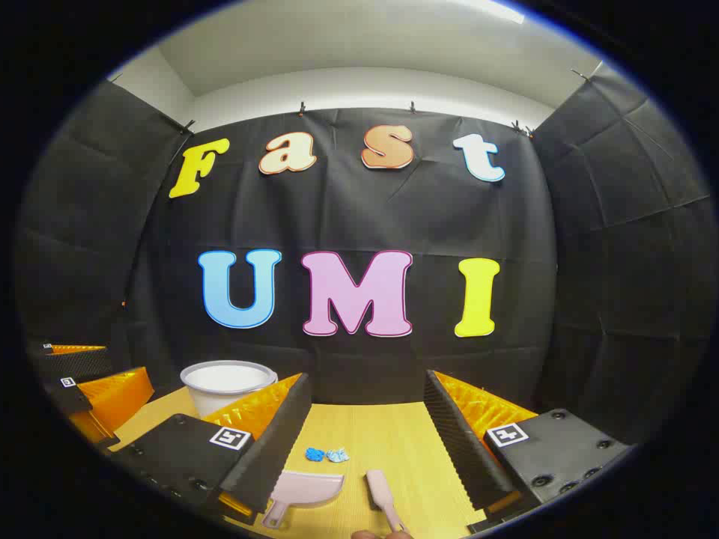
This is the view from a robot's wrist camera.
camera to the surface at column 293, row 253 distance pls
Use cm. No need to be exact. 70 cm
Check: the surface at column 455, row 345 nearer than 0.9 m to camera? Yes
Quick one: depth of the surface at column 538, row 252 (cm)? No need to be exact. 71 cm
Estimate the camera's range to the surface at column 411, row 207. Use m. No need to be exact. 0.72 m
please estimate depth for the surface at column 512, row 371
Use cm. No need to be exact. 68 cm
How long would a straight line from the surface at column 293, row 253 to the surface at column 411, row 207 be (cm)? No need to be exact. 40 cm
